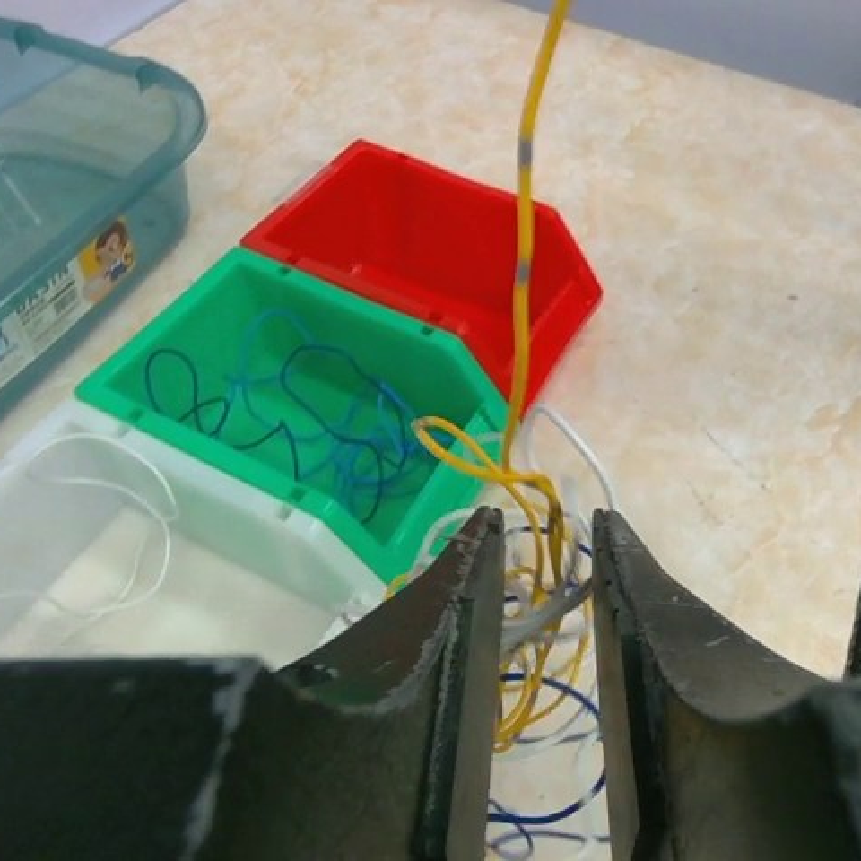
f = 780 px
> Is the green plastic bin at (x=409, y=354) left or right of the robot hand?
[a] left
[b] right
[a] left
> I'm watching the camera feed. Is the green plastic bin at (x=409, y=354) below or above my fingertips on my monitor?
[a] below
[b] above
[b] above
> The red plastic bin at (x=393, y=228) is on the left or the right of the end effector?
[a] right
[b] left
[b] left
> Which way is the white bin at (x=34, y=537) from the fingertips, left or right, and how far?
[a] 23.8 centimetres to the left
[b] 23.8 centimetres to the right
[a] 23.8 centimetres to the left
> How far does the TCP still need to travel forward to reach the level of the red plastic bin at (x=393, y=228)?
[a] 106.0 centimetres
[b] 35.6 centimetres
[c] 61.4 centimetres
[b] 35.6 centimetres
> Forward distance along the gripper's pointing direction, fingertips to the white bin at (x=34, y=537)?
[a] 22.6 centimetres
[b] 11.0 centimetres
[b] 11.0 centimetres
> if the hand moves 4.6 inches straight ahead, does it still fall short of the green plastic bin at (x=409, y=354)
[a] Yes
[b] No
[a] Yes
